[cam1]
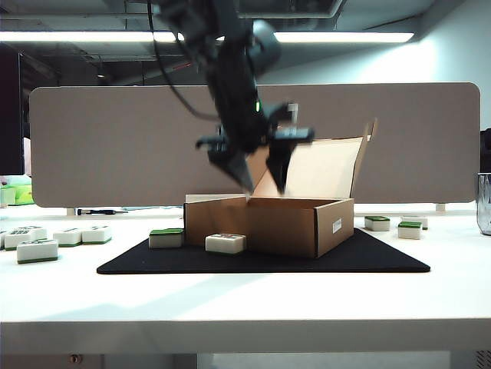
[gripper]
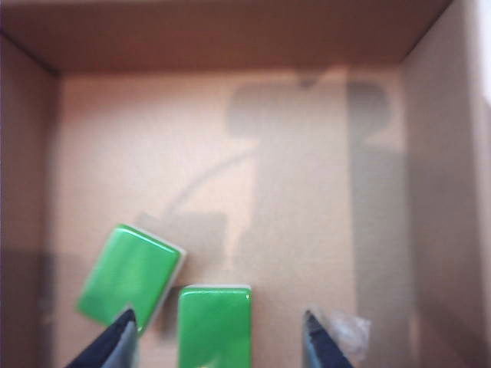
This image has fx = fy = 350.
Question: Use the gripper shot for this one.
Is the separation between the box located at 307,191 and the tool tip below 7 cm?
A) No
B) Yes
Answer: A)

